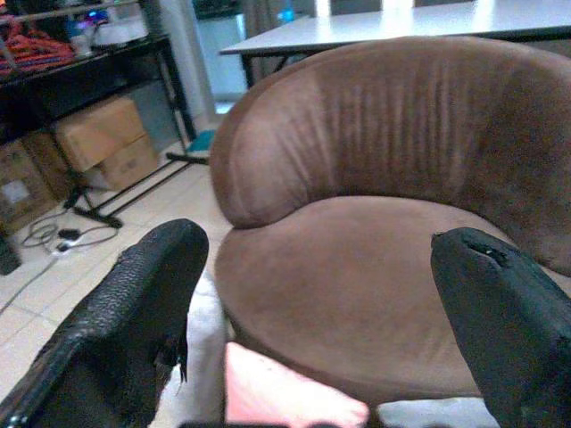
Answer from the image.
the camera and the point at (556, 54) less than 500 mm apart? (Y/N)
N
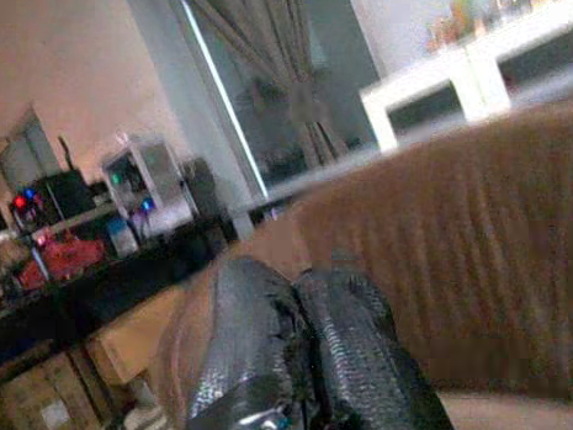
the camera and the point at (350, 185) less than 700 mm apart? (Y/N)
N
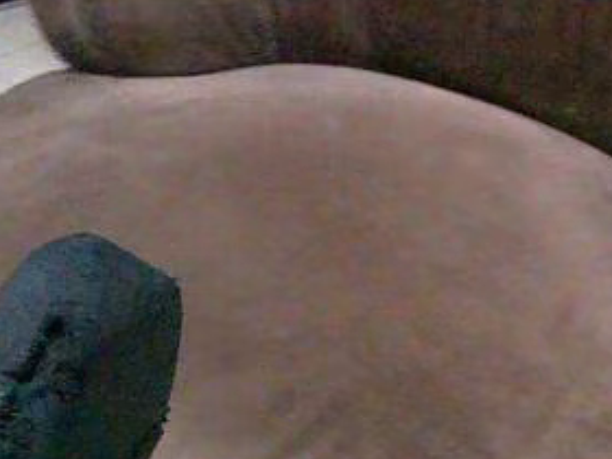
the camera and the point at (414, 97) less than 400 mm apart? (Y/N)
N
